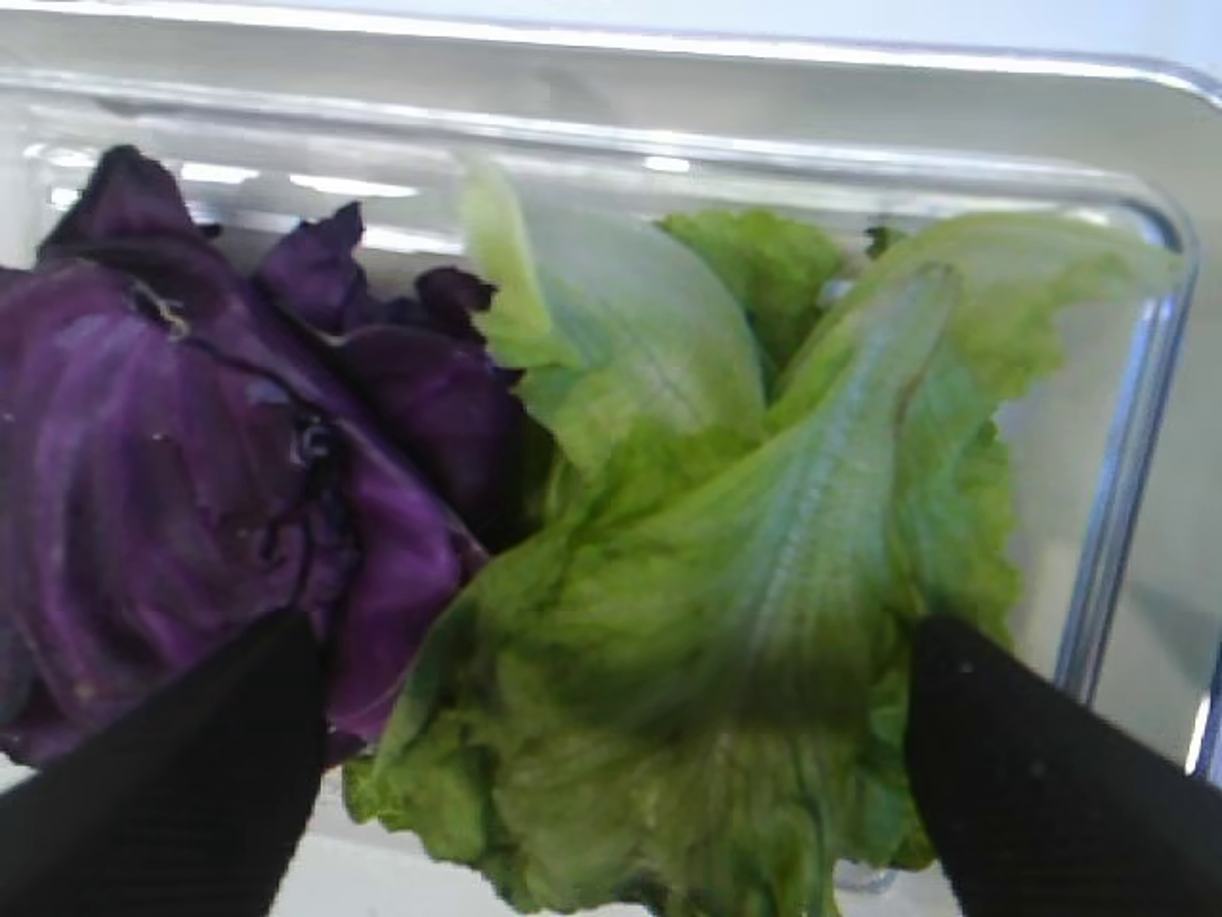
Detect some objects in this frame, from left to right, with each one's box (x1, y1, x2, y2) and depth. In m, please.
- purple cabbage: [0, 147, 521, 766], 0.140 m
- clear plastic bin: [0, 4, 1197, 917], 0.166 m
- green lettuce: [346, 174, 1176, 917], 0.120 m
- green lettuce: [661, 208, 844, 378], 0.147 m

